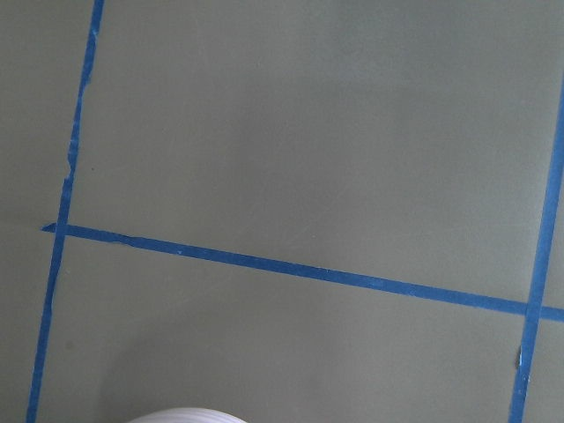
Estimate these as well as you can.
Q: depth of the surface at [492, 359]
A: It's roughly 12.6 inches from the lens.
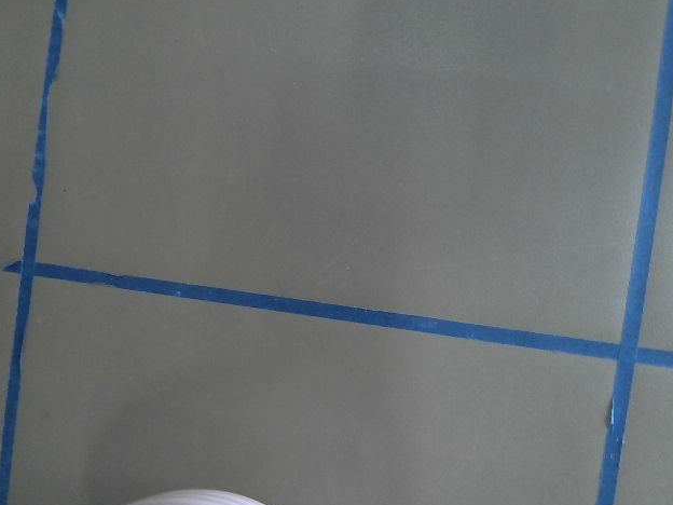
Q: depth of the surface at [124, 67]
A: It's roughly 13.5 inches from the lens.
